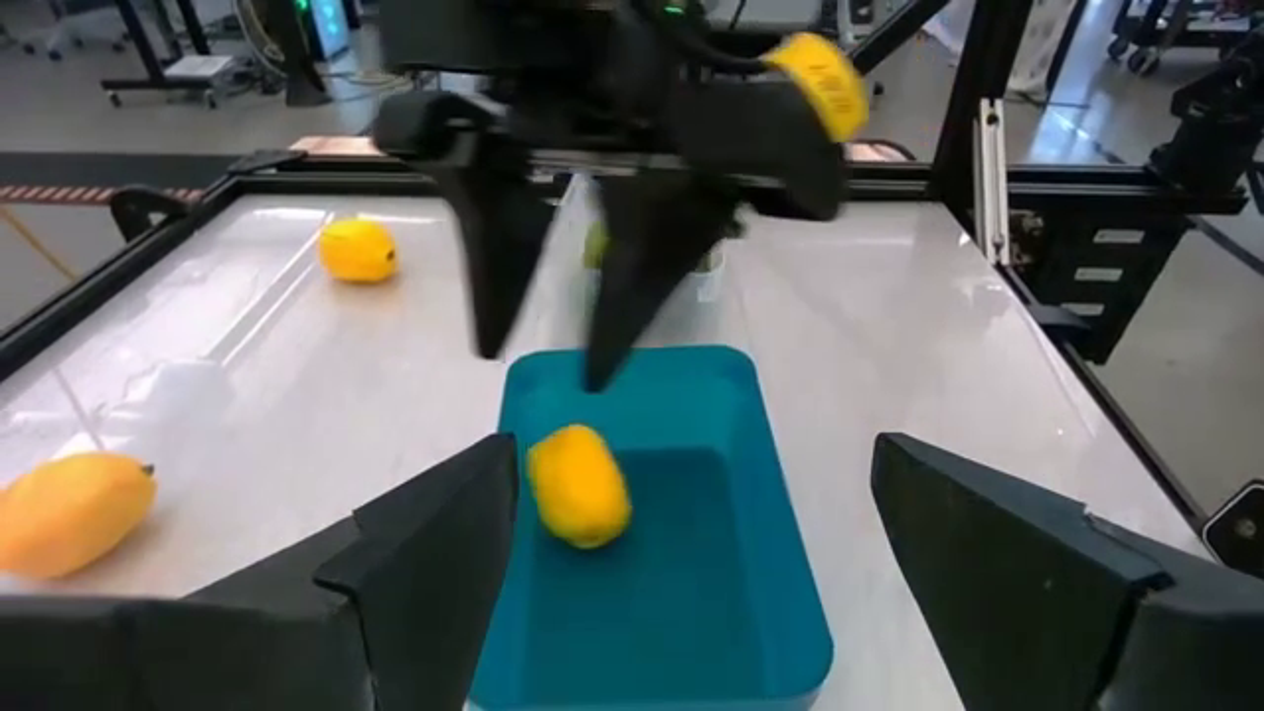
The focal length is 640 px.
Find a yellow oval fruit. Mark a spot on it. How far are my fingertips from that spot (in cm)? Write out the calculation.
Where the fingertips would meet: at (696, 474), depth ≈ 11.0 cm
Yellow oval fruit: at (358, 245), depth ≈ 50.8 cm
Forward = object depth - fingertip depth = 50.8 - 11.0 = 39.8 cm
Right of the fingertips ≈ -23.2 cm
Down from the fingertips ≈ -11.2 cm
Distance = √(forward² + right² + down²) = √(39.8² + (-23.2)² + (-11.2)²) = 47.4 cm
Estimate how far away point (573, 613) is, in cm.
29.4
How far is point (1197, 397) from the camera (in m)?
1.714
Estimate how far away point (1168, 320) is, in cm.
200.4
